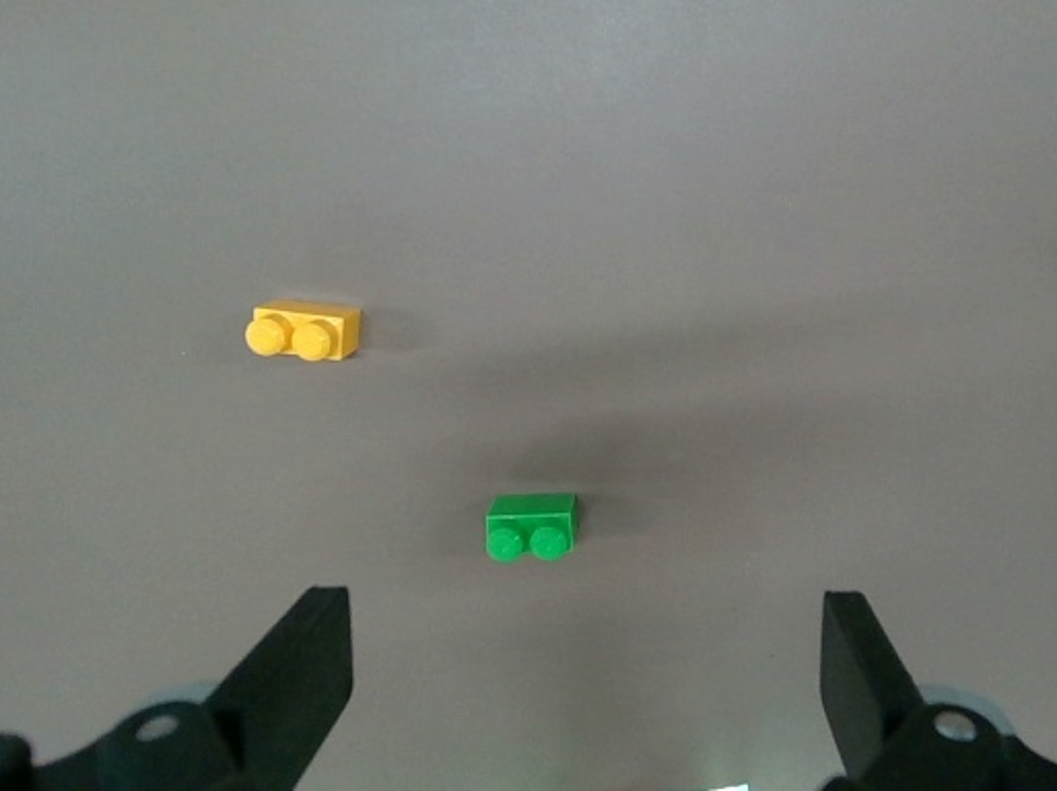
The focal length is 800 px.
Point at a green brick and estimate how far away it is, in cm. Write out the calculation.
Position in the image: (540, 524)
Edges: (487, 528), (577, 528)
Apparent span = 577 - 487 = 90 px
True span ≈ 6.6 cm
Depth = focal length · true span / apparent span = 800 · 6.6 / 90 = 58.7 cm
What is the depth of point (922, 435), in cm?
61.2
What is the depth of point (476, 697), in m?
0.652
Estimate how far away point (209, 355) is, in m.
0.596
